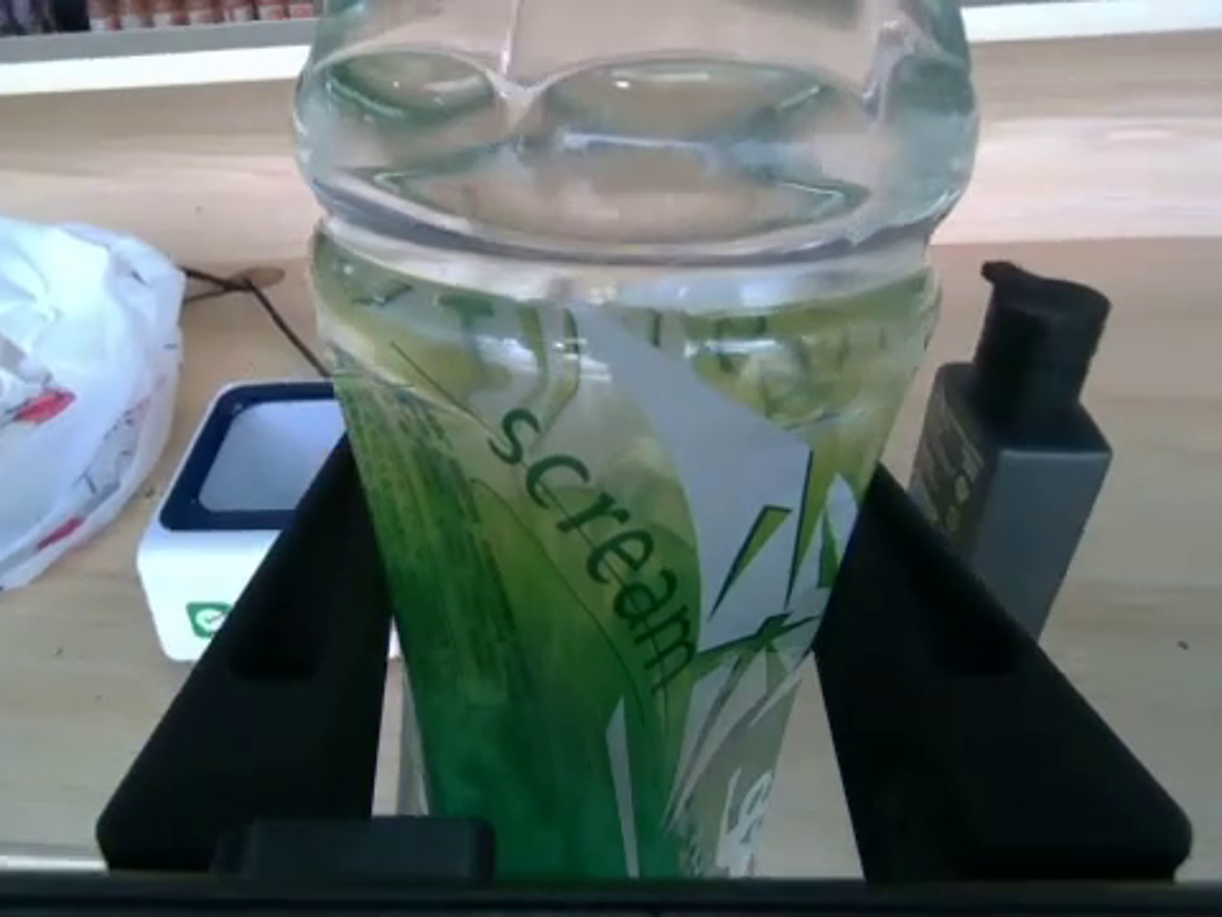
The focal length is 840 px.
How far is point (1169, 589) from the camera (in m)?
0.337
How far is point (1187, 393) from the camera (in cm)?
45.0
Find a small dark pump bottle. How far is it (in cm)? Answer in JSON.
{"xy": [1017, 434], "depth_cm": 25.0}
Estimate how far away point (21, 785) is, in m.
0.296
